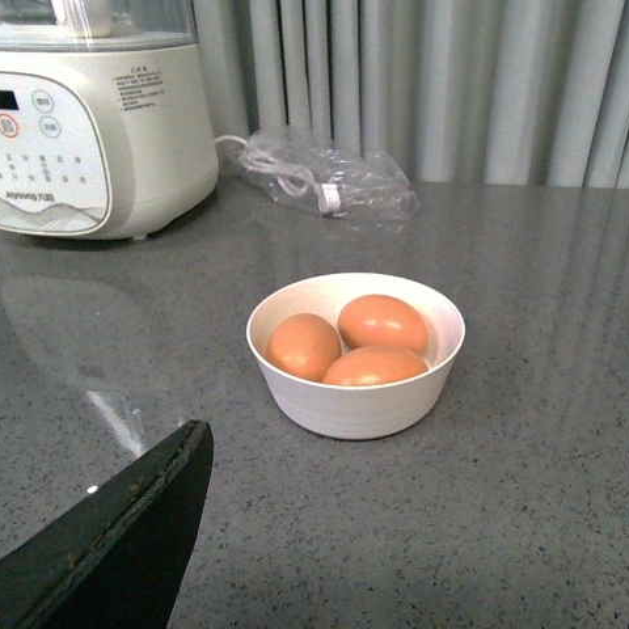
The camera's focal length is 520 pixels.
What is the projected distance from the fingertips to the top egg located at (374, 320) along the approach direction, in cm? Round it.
Something like 19 centimetres.
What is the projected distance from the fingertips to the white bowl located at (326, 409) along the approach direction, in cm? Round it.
Something like 12 centimetres.
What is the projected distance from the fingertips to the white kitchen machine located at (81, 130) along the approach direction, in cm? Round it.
Something like 35 centimetres.
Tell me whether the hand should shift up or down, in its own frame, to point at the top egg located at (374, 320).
To aim directly at the top egg located at (374, 320), the end effector must shift, in its own frame, down.
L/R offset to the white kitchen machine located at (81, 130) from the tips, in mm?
240 millimetres to the left, approximately.
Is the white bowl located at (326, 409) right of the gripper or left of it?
The white bowl located at (326, 409)? left.
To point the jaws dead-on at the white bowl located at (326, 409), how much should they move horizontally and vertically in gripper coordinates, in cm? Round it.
It's 3 centimetres to the left and 9 centimetres down.
